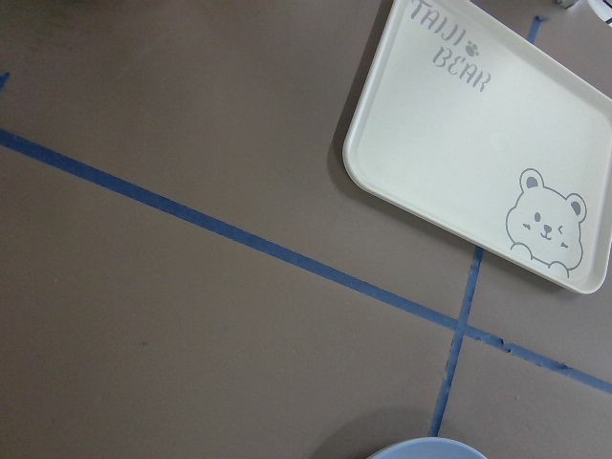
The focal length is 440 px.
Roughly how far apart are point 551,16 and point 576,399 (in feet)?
1.318

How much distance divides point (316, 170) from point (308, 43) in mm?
109

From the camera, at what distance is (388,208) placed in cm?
38.2

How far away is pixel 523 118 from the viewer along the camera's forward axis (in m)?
0.449

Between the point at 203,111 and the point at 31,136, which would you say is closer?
the point at 31,136

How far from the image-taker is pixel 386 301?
37.2 cm

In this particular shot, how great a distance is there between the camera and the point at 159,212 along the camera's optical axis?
31.5 centimetres

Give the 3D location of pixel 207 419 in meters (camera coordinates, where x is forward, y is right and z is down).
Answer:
(0.312, -0.069, 0.131)

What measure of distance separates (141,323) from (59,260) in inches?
2.62

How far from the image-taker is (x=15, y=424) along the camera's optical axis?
0.272 metres

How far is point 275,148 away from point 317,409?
0.673 feet

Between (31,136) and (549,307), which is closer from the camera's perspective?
(31,136)

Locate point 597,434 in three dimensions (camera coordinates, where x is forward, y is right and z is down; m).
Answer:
(0.439, 0.289, 0.201)

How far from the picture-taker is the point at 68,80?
0.304 metres

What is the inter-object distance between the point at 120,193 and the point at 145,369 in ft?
0.399

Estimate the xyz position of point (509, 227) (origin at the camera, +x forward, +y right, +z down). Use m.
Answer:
(0.426, 0.194, -0.005)

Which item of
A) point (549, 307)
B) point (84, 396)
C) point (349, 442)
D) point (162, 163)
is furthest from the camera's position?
point (549, 307)

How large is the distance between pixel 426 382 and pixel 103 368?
25.3cm

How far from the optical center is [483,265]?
412mm

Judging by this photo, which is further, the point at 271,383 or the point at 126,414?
the point at 271,383

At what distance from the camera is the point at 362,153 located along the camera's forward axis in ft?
1.241

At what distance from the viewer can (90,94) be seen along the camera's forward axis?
30.8 cm

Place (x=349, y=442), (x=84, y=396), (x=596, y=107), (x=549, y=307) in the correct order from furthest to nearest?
(x=596, y=107), (x=549, y=307), (x=349, y=442), (x=84, y=396)
